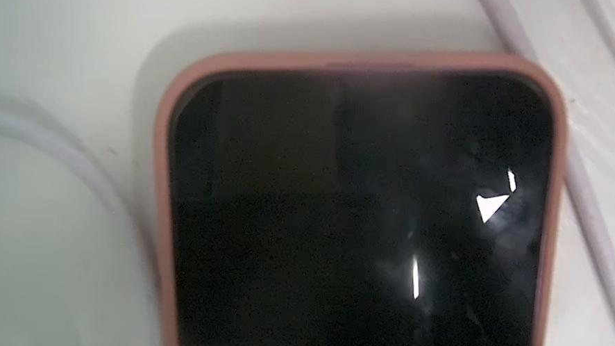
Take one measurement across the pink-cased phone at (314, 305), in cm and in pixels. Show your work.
Physical size ≈ 7.4 cm
Edge pixels: (160, 305), (549, 305)
Apparent size = 549 − 160 = 389 px
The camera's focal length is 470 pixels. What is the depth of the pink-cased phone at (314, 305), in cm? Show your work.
Distance = focal length × physical size / apparent size = 470 × 7.4 / 389 = 8.9 cm
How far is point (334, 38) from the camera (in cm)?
8.8
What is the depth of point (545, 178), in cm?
8.5
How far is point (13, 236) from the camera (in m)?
0.091
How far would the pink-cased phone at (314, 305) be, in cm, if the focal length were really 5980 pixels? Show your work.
Distance = focal length × physical size / apparent size = 5980 × 7.4 / 389 = 113.8 cm
